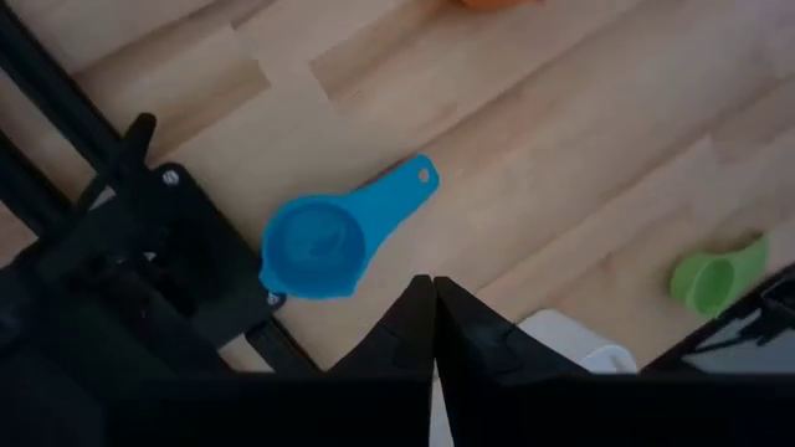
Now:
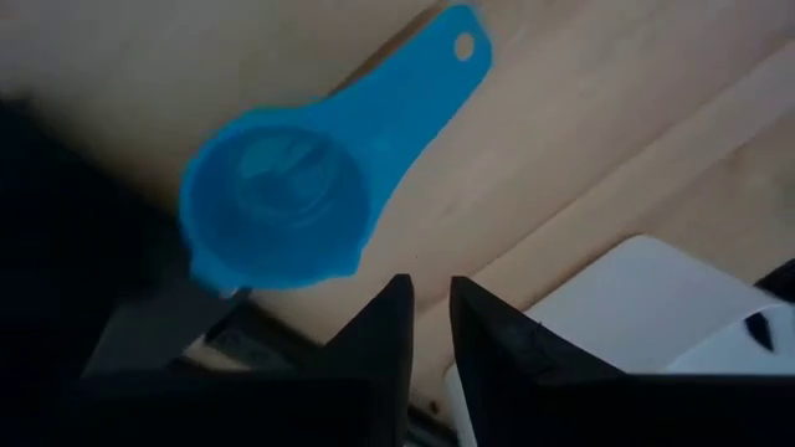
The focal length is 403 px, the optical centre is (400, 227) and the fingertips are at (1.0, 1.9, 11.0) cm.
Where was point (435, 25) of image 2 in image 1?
[408, 164]
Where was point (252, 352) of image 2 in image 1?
[277, 348]
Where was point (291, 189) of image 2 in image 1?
[320, 244]
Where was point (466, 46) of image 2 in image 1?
[425, 175]
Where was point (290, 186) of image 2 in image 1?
[319, 242]
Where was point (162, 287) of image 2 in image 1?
[233, 292]
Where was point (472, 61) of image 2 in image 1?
[428, 182]
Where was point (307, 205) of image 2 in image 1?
[328, 253]
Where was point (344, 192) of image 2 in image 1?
[350, 246]
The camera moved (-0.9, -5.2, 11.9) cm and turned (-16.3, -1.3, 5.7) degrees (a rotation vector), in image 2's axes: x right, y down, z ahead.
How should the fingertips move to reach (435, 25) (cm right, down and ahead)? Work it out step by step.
Match in image 1: (408, 164)
Lens distortion: small
With the camera's turn undone = (408, 164) rotated by (16.3, 1.3, -5.7) degrees = (405, 37)
Disparity in x = 405 − 435 = -30 px
Pixels from centre = 405 − 400 = 5 px
Depth = (focal length × move right − pixels from centre × move ahead) ÷ disparity = (403 × (-0.9) − 5 × 11.9) ÷ (-30) = (-362.7 − 59.5) ÷ (-30) = -422.2 ÷ (-30) = 14.1 cm
Right of the camera = (x − centre x) × depth ÷ focal length = (435 − 400) × 14.1 ÷ 403 = 1.2 cm
Down from the camera = (y − centre y) × depth ÷ focal length = (25 − 227) × 14.1 ÷ 403 = -7.1 cm
Offset = (right, down, depth) − fingertips = (1.2, -7.1, 14.1) − (1.0, 1.9, 11.0) = (0.2, -9.0, 3.1) cm
Between the fingers? no
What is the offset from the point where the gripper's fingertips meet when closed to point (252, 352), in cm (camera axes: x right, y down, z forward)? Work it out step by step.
Match in image 1: (277, 348)
Lens distortion: small
With the camera's turn undone = (277, 348) rotated by (16.3, 1.3, -5.7) degrees = (299, 240)
Disparity in y = 240 − 352 = -112 px
Pixels from centre = 240 − 227 = 13 px
Depth = (focal length × move down − pixels from centre × move ahead) ÷ disparity = (403 × (-5.2) − 13 × 11.9) ÷ (-112) = (-2095.6 − 154.7) ÷ (-112) = -2250.3 ÷ (-112) = 20.1 cm
Right of the camera = (x − centre x) × depth ÷ focal length = (252 − 400) × 20.1 ÷ 403 = -7.4 cm
Down from the camera = (y − centre y) × depth ÷ focal length = (352 − 227) × 20.1 ÷ 403 = 6.2 cm
Offset = (right, down, depth) − fingertips = (-7.4, 6.2, 20.1) − (1.0, 1.9, 11.0) = (-8.4, 4.3, 9.1) cm
Between the fingers? no
